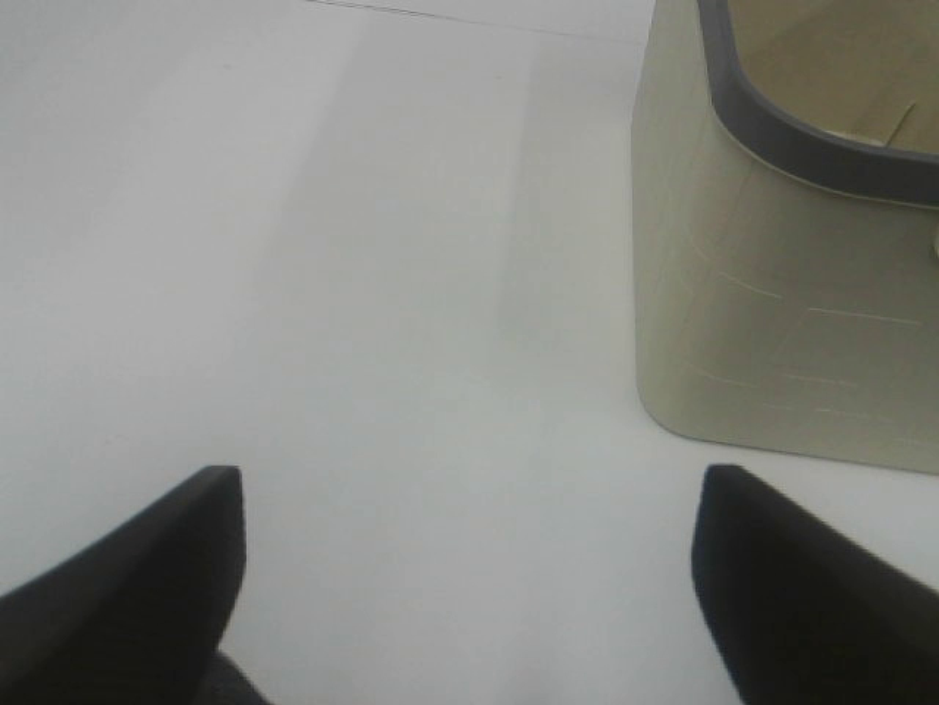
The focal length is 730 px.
The estimated depth of the beige bin @ (763, 325) from the camera is 32.3 centimetres.
The side of the gripper that the beige bin @ (763, 325) is on is the right.
